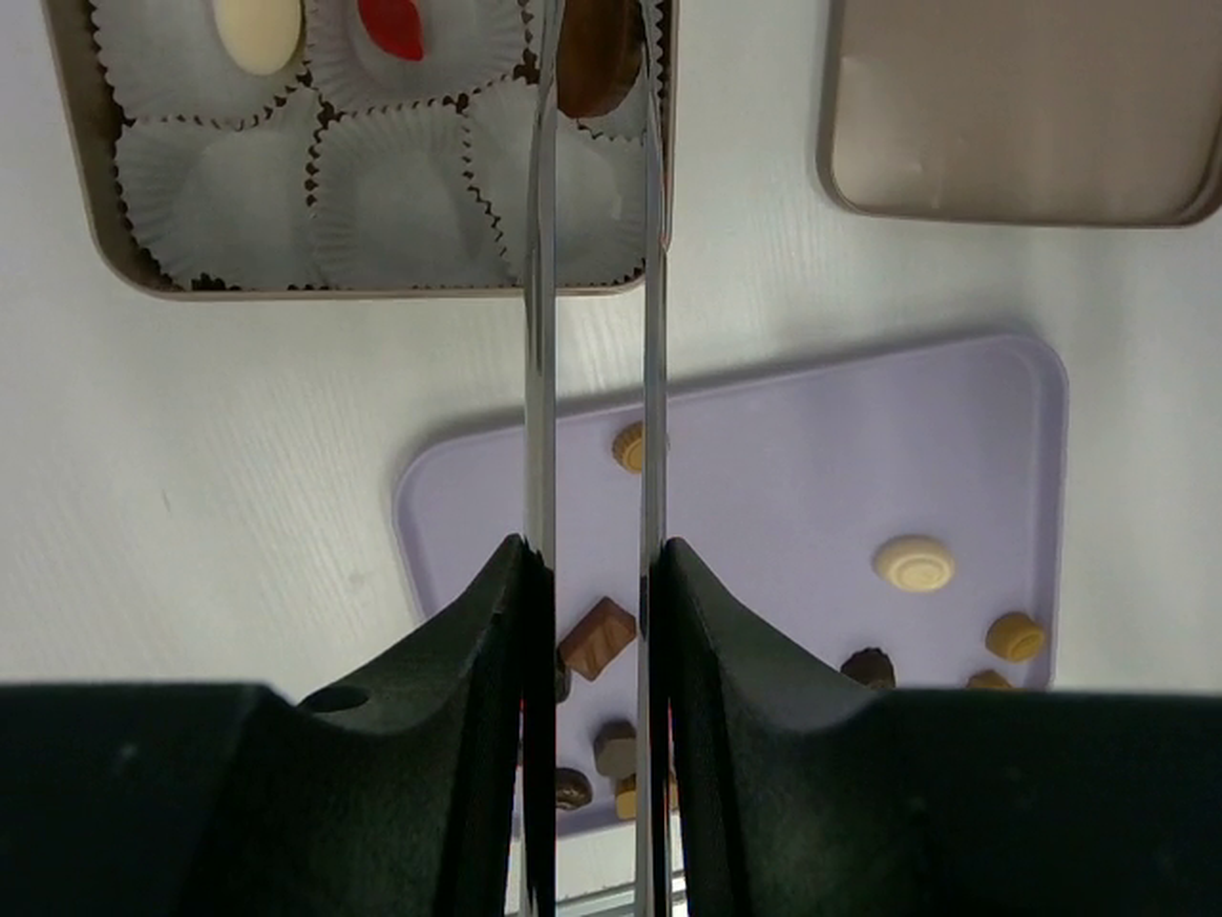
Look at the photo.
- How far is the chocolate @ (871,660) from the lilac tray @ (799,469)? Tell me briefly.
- approx 4.3 inches
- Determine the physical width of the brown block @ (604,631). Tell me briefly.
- The brown block @ (604,631): about 0.9 inches.
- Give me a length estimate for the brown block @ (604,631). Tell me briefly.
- About 1.4 inches.
